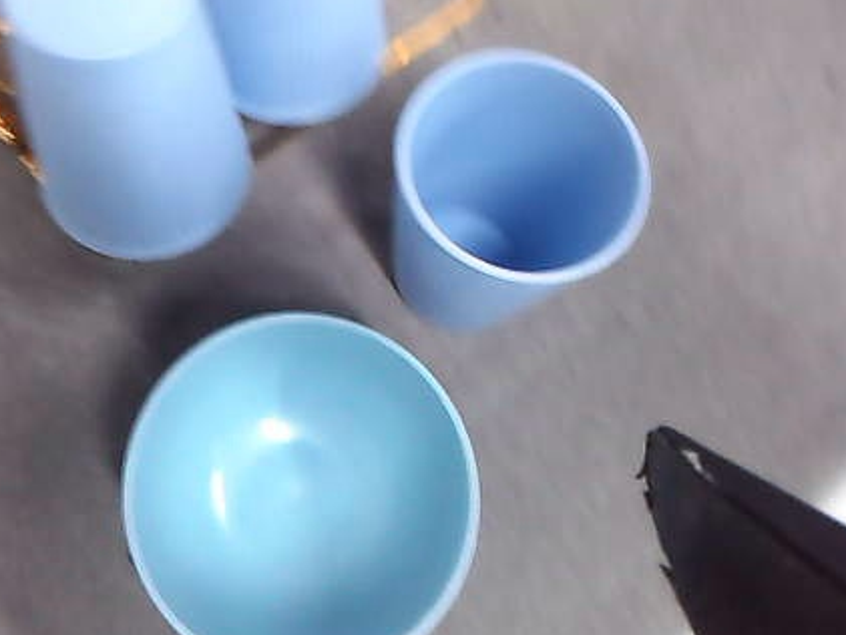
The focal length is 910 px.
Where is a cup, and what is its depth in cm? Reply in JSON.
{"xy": [523, 171], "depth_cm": 36.8}
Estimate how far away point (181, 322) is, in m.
0.389
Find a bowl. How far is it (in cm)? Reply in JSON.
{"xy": [300, 471], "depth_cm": 36.0}
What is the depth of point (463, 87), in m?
0.324
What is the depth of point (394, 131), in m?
0.427
